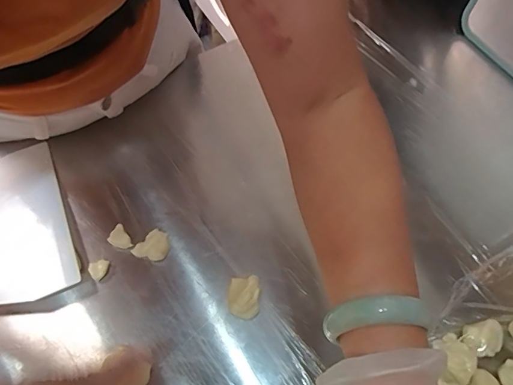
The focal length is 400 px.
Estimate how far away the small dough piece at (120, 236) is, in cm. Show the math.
Edges: (116, 224), (130, 247)
Real span ~ 2.8 cm
Span in the image = sqrt((130 - 116)**2 + (247 - 224)**2) = 27 px
Distance = focal length * real span / span in the image = 400 * 2.8 / 27 = 41.5 cm
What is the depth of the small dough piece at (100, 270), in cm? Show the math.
Edges: (98, 259), (98, 282)
Real span ~ 2.2 cm
Span in the image = 282 - 259 = 23 px
Distance = focal length * real span / span in the image = 400 * 2.2 / 23 = 38.3 cm
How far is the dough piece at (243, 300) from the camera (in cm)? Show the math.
Edges: (244, 277), (245, 319)
Real span ~ 4.1 cm
Span in the image = sqrt((245 - 244)**2 + (319 - 277)**2) = 42 px
Distance = focal length * real span / span in the image = 400 * 4.1 / 42 = 39.0 cm
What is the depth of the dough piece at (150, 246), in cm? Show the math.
Edges: (138, 257), (165, 232)
Real span ~ 3.8 cm
Span in the image = sqrt((165 - 138)**2 + (257 - 232)**2) = 37 px
Distance = focal length * real span / span in the image = 400 * 3.8 / 37 = 41.1 cm
